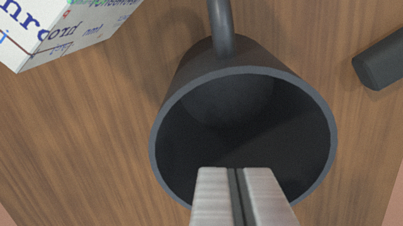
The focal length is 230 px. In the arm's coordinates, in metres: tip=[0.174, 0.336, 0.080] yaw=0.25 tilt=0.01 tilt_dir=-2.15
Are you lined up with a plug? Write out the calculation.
Plug: pixel (381, 62)
Where the gripper would land: (216, 71)
Offset right in the image: about 0.116 m
Offset up in the image: about 0.014 m
Image right, in the arm's axes = (cos(yaw), sin(yaw)) = (cos(0.25), sin(0.25)) = (0.969, 0.247)
Image up, in the arm's axes = (-sin(yaw), cos(yaw)) = (-0.247, 0.969)
Move = offset right * image right + offset up * image up = 0.116 * (0.969, 0.247) + 0.014 * (-0.247, 0.969) = (0.109, 0.042) m
Target = tip + move = (0.174, 0.336) + (0.109, 0.042) = (0.283, 0.378) m
Length of the move = sqrt(0.109^2 + 0.042^2) = 0.117 m
Lined up (within 0.02 m)? 0.117 >= 0.02, so no
